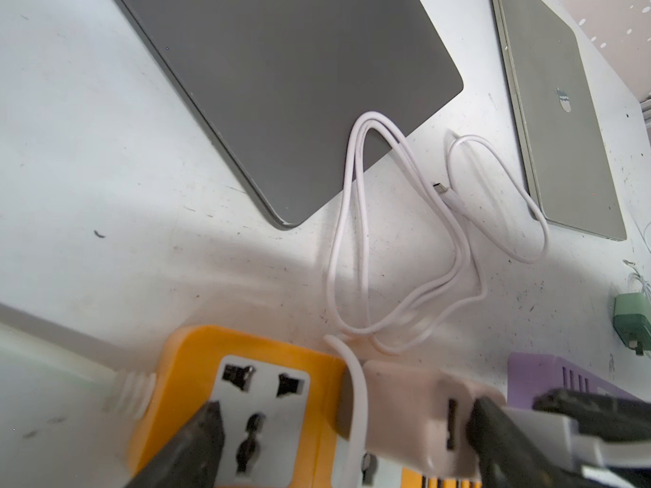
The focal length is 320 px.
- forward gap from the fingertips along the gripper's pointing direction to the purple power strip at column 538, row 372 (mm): 91
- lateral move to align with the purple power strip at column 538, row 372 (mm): 133 to the right
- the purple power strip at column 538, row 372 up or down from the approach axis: down
